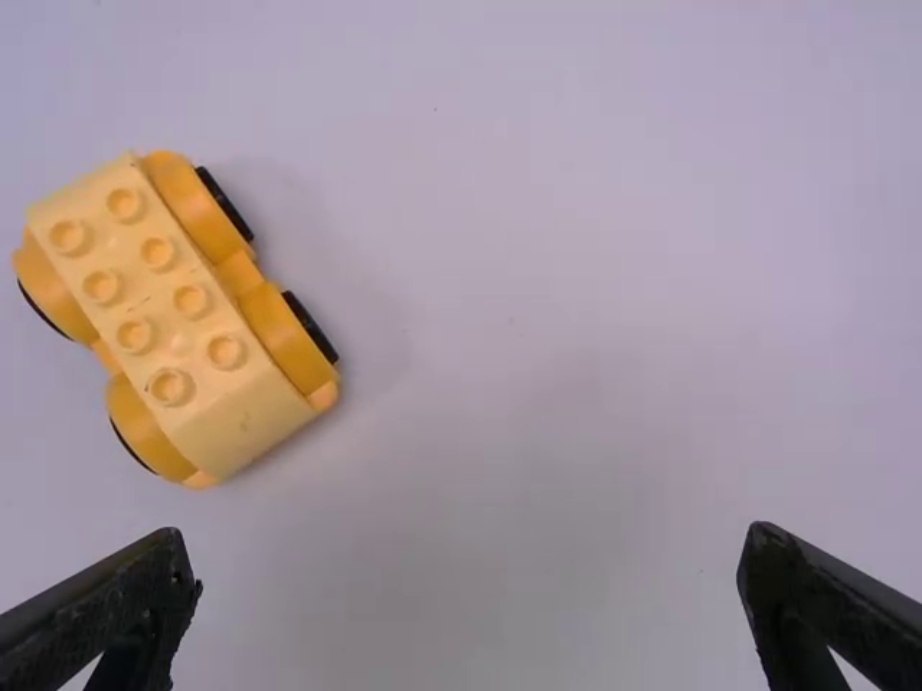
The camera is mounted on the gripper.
Input: Does a 3 inches opening suffice to grasp the yellow car across its width?
Output: Yep.
Input: How far back from the lens is the yellow car, in inches?
Output: 5.6 inches.
Input: Measure longest side of the yellow car. Use inches.
Output: 3.5 inches.
